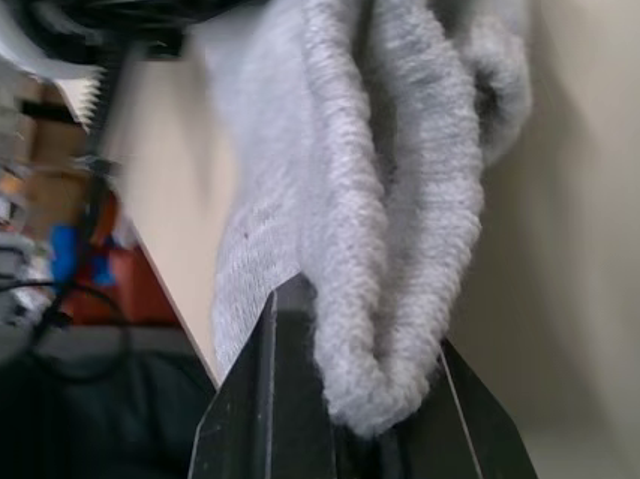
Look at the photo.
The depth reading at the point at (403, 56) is 2.9 inches.
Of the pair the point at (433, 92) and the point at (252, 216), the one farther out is the point at (252, 216).
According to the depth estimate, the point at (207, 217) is 8.6 inches from the camera.
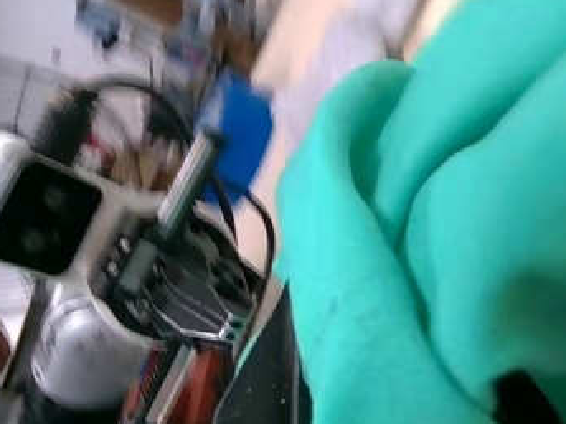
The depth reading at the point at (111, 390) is 14.4 inches.
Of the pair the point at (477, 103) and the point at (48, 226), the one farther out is the point at (48, 226).
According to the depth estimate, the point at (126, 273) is 10.0 inches from the camera.
